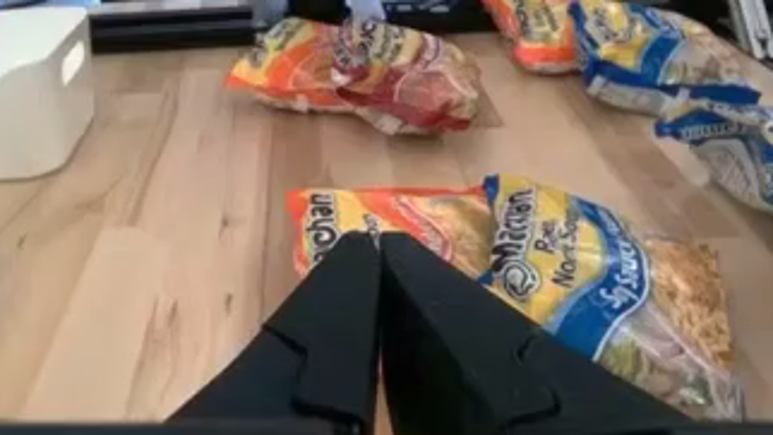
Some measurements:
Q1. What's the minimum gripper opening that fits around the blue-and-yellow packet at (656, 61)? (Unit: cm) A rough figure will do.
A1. 12 cm

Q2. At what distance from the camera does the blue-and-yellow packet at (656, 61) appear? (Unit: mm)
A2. 569 mm

